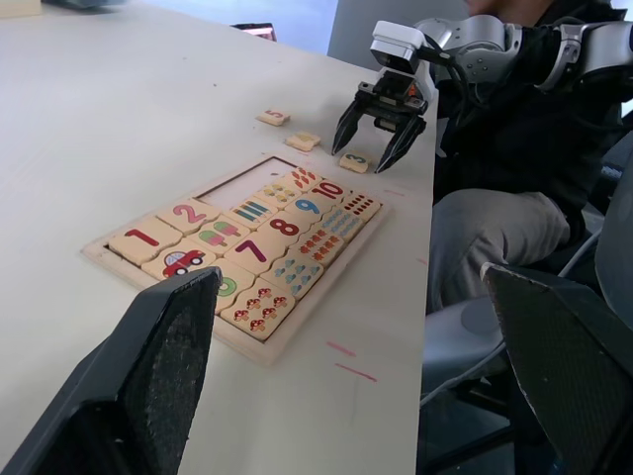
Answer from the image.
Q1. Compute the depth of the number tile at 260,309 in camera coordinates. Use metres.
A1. Somewhere near 0.208 metres.

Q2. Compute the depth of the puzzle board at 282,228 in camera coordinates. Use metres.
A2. Somewhere near 0.270 metres.

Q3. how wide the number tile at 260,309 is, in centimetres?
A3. Looks like 2.8 centimetres.

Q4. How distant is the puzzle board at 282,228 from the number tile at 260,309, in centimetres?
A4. 7.7 centimetres or so.

